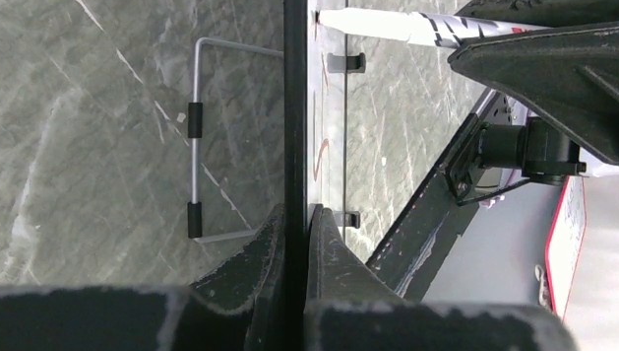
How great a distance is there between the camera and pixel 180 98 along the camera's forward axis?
1.020 feet

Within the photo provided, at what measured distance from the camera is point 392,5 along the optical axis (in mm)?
463

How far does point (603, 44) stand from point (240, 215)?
28.8cm

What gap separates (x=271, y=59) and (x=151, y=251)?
18.1cm

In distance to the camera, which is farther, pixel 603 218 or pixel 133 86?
pixel 603 218

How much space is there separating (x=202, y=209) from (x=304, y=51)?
25.0cm

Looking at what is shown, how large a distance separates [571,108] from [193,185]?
256mm

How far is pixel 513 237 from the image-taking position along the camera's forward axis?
74.9 cm

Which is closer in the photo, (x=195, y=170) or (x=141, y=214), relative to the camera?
(x=141, y=214)

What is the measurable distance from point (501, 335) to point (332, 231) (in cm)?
8.3

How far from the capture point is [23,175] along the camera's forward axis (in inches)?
9.90

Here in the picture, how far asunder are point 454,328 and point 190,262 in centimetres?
32.0

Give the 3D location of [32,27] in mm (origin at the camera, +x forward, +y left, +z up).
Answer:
(246, 160, 86)

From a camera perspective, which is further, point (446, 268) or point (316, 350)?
point (446, 268)

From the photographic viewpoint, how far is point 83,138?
0.27m

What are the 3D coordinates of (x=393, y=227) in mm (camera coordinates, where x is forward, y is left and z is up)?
(505, -100, -61)

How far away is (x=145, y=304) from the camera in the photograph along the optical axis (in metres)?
0.03

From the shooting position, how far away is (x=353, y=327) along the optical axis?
0.107 feet

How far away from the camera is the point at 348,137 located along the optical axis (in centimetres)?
43.8

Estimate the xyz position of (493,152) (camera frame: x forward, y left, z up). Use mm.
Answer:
(590, -260, 33)

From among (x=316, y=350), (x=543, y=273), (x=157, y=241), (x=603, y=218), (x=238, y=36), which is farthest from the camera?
(x=603, y=218)

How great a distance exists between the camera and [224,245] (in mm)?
350

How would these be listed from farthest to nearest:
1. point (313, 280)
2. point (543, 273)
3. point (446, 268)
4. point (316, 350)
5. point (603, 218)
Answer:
point (603, 218) → point (543, 273) → point (446, 268) → point (313, 280) → point (316, 350)
